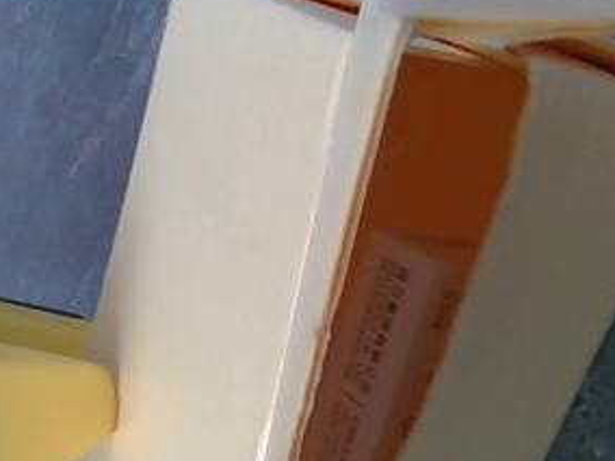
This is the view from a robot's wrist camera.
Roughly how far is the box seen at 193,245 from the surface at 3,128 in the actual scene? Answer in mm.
Roughly 314 mm.
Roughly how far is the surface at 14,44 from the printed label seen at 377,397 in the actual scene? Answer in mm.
Roughly 361 mm.
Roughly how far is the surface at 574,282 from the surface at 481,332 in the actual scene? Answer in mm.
Roughly 16 mm.
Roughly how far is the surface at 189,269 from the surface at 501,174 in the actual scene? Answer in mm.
Roughly 59 mm.
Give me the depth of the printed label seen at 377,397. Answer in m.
Roughly 0.122 m.
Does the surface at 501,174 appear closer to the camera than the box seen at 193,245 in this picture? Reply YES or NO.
YES.
